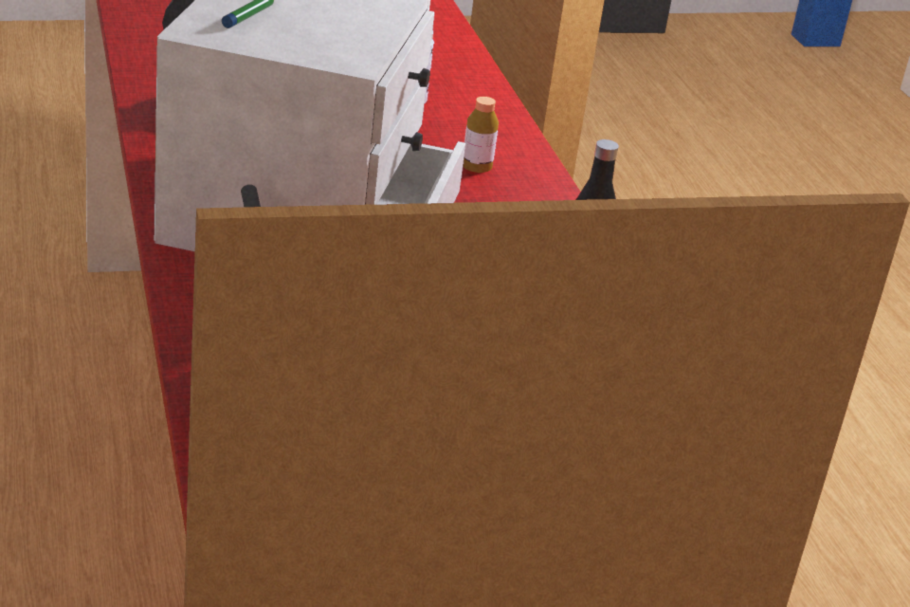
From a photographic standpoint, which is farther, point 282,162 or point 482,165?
point 482,165

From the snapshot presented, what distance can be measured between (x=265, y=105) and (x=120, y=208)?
1.519 m

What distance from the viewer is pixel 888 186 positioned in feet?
14.456

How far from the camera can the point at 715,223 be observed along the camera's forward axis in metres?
1.531

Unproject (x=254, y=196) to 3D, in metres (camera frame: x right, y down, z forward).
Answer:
(-0.263, -0.140, 2.028)

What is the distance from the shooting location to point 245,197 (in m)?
2.029

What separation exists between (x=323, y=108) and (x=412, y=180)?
386 millimetres

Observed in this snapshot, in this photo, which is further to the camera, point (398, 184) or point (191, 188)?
point (398, 184)

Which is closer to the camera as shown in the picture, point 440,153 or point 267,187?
point 267,187

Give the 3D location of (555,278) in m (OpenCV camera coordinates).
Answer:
(0.098, -0.025, 1.518)

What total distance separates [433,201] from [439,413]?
25.50 inches

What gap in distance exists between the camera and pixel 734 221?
1.536 m

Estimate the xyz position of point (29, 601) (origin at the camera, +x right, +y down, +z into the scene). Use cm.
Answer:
(-72.1, 50.5, 262.3)

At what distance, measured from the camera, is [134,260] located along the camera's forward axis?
3.542 meters

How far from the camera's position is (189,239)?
215.8 cm

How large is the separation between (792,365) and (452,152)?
2.718 feet

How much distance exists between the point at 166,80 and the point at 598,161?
584 mm

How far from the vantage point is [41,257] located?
3.559 m

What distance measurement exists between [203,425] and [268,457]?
8.0 centimetres

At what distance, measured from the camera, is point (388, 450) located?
158.2 cm

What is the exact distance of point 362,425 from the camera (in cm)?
155.6
